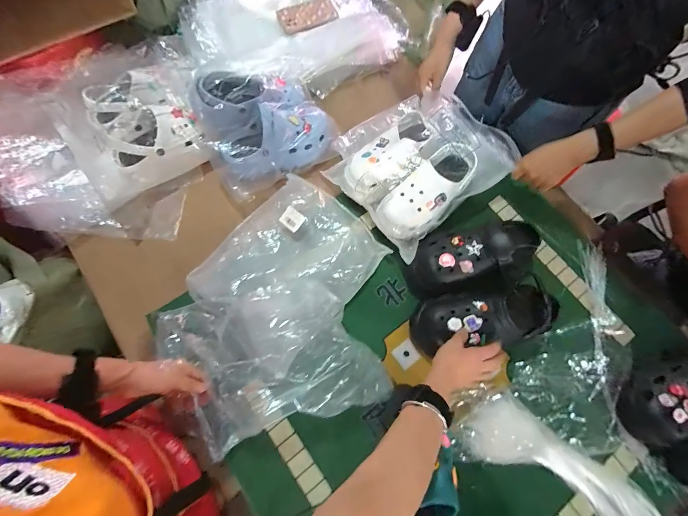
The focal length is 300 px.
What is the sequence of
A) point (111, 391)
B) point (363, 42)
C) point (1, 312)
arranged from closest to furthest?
point (111, 391)
point (1, 312)
point (363, 42)

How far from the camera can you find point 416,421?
355 mm

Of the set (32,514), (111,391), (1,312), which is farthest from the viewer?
(1,312)

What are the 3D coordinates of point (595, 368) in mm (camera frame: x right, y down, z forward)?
(480, 211, 568)

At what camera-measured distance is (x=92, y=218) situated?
0.654 meters

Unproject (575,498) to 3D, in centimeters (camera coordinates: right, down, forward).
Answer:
(43.3, 44.9, 55.5)

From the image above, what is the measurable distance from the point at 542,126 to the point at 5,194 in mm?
1145

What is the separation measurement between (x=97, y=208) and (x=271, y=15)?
0.681 meters

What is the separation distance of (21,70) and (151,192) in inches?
13.71

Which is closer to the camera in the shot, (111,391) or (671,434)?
(111,391)

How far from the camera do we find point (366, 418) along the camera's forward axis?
553mm

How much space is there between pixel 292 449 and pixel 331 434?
0.248 feet

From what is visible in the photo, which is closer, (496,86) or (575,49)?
(575,49)

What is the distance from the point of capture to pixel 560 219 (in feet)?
2.255

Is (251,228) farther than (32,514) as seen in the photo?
Yes

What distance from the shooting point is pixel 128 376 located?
1.339ft

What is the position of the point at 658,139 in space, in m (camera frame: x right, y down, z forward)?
(1.648, -0.619, 1.559)

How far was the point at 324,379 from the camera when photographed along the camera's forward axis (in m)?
0.449

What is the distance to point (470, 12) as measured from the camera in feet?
2.087

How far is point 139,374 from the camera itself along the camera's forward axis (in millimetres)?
416

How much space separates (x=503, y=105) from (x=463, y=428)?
27.10 inches

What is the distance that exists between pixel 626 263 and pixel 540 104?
0.585 meters

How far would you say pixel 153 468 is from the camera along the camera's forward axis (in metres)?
0.397
